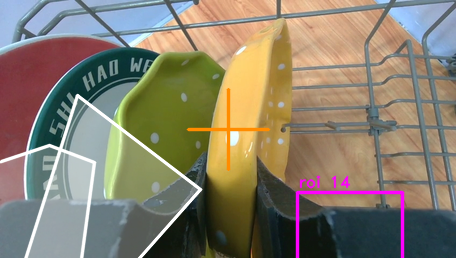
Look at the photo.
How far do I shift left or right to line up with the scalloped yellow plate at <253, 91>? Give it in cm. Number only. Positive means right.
1.1
